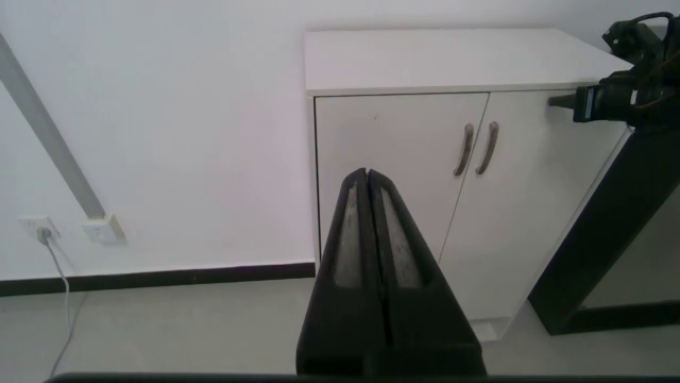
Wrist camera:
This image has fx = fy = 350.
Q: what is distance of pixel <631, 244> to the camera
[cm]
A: 77.9 cm.
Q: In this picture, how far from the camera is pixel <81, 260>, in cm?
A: 105.9 cm.
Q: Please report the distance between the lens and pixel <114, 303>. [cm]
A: 111.5 cm.
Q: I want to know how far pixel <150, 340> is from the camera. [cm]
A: 103.3 cm.
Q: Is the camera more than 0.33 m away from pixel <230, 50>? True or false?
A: True.
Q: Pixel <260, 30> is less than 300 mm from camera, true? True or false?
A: False.
